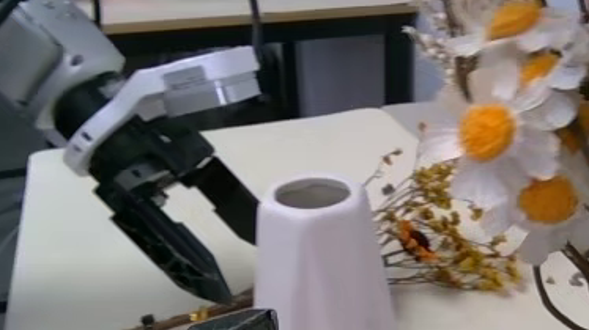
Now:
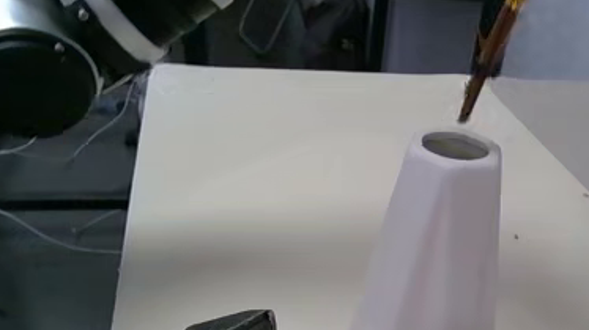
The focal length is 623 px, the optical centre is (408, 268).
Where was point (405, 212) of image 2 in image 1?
[273, 275]
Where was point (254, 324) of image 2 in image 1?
on the gripper
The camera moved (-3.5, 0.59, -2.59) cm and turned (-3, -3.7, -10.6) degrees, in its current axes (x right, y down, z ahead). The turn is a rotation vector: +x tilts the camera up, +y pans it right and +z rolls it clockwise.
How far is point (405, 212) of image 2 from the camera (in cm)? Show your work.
Same point in image 1: (273, 275)
Lens distortion: small
Without the rotation = (273, 275) rotated by (3, 3.7, 10.6) degrees = (318, 222)
Disparity in x = 318 − 405 = -87 px
Pixels from centre = 318 − 408 = -90 px
Depth = (focal length × move right − pixels from centre × move ahead) / disparity = (623 × (-3.5) − (-90) × (-2.59)) / (-87) = (-2180.5 − 233.1) / (-87) = -2413.6 / (-87) = 27.7 cm
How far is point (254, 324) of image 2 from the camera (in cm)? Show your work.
Same point in image 1: it moves with the camera, so can't triangulate
Estimated depth ≈ 9.4 cm
